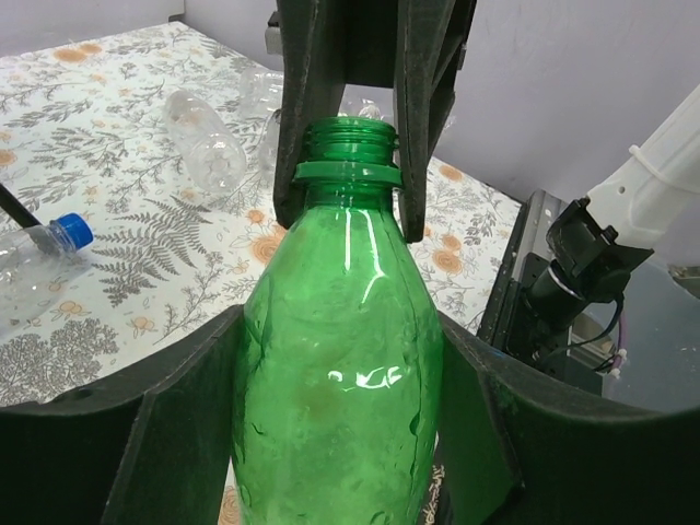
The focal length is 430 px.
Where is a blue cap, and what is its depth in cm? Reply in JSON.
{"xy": [77, 229], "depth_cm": 35.8}
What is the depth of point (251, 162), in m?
0.562
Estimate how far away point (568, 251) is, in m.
0.436
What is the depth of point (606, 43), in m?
0.576
